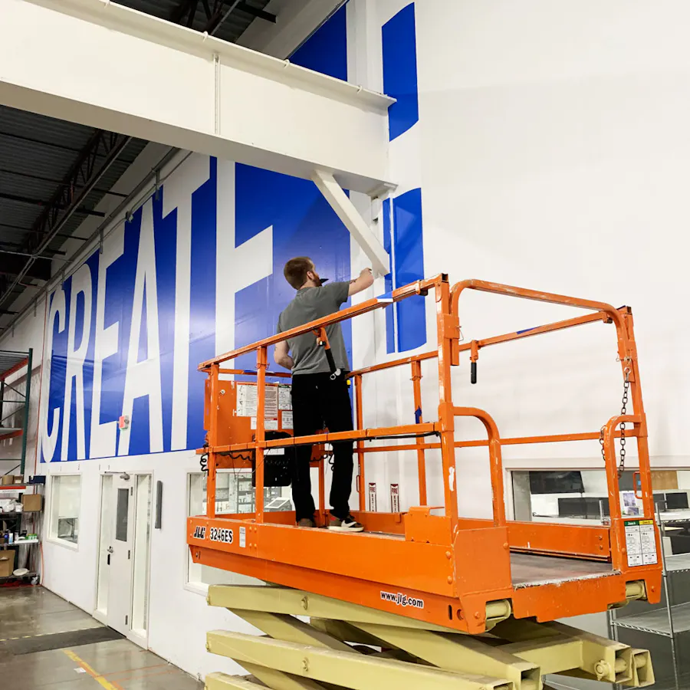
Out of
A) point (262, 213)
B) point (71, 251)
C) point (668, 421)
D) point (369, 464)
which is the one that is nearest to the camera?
point (668, 421)

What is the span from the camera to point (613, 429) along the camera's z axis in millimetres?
2812

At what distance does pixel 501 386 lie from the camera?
14.3 ft

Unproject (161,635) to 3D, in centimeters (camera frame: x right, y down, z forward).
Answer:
(-237, 375, 848)

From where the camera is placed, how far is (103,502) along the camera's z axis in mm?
11336

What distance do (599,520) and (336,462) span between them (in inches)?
70.2

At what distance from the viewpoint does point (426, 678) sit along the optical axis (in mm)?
2529

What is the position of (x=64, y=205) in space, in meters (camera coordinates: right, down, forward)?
(-5.12, -2.55, 11.98)

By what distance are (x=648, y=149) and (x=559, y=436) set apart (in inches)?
67.0

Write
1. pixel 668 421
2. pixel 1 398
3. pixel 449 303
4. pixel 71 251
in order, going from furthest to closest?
pixel 1 398, pixel 71 251, pixel 668 421, pixel 449 303

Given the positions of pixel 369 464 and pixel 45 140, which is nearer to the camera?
pixel 369 464

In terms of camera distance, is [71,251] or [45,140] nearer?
[45,140]

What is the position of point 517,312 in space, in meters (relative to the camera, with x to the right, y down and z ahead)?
(1.12, -0.21, 4.29)

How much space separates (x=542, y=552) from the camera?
334 cm

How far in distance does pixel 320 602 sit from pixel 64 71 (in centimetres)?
372

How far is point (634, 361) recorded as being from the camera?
3.09 m

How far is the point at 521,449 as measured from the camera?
4195 mm

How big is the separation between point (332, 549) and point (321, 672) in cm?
60

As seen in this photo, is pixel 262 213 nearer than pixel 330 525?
No

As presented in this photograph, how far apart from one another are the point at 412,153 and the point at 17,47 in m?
2.91

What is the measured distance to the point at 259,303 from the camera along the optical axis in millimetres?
7074

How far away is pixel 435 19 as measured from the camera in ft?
17.1

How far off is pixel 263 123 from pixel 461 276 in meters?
1.94
